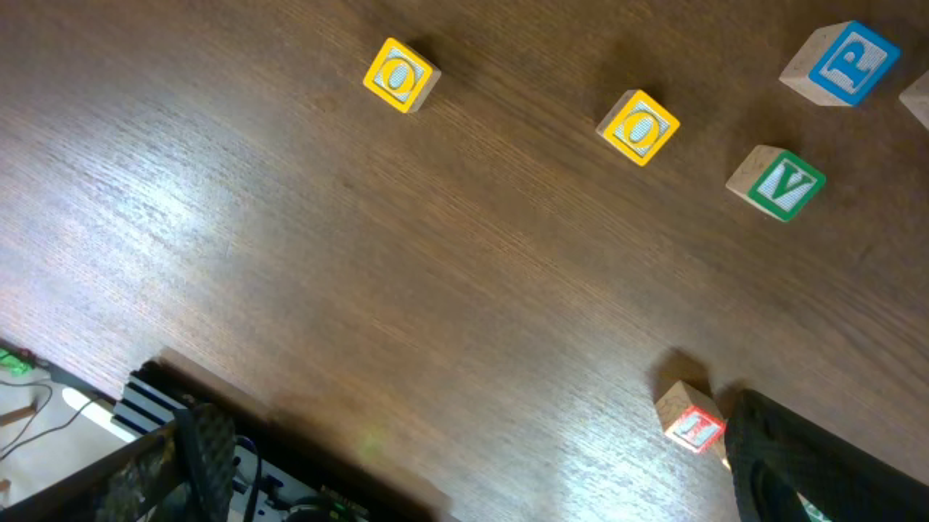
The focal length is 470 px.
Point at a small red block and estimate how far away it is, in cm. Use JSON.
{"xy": [691, 421], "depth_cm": 31.1}
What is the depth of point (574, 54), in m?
0.276
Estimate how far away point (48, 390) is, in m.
0.419
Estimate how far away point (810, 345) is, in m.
0.314
